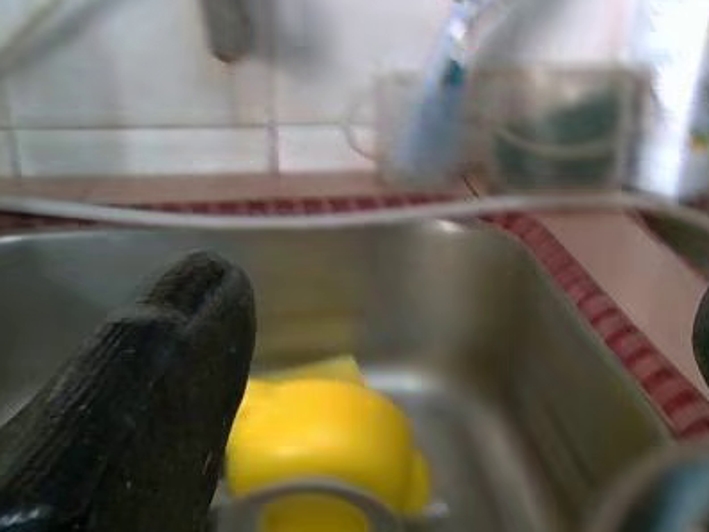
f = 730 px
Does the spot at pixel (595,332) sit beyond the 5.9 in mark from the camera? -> Yes.
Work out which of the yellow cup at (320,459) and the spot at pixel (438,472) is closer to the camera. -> The yellow cup at (320,459) is closest.
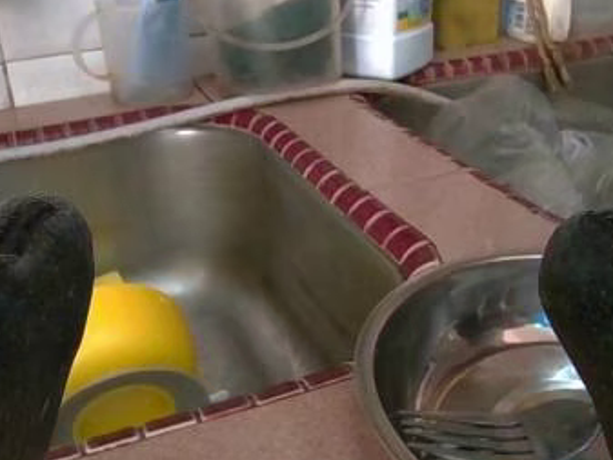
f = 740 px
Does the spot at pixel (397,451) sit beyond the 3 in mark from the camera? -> Yes.
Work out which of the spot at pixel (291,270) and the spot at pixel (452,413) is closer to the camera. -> The spot at pixel (452,413) is closest.
